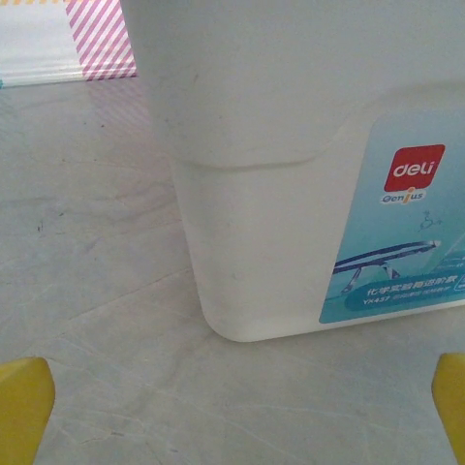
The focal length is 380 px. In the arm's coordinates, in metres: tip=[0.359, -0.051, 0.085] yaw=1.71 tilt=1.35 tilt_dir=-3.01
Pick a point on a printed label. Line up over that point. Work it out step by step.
Printed label: pixel (438, 223)
Where the gripper would land: below the image
Gap right in the image ≈ 0.067 m
Gap up in the image ≈ 0.052 m
Image right, in the arm's axes = (cos(yaw), sin(yaw)) = (cos(1.71), sin(1.71)) = (-0.139, 0.990)
Image up, in the arm's axes = (-sin(yaw), cos(yaw)) = (-0.990, -0.139)
Move = gap right × image right + gap up × image up = 0.067 × (-0.139, 0.990) + 0.052 × (-0.990, -0.139) = (-0.061, 0.059) m
Goal = tip + move = (0.359, -0.051) + (-0.061, 0.059) = (0.298, 0.008) m
Length of the move = √((-0.061)² + 0.059²) = 0.085 m
Already lined up (within 0.02 m)? 0.085 ≥ 0.02, so no
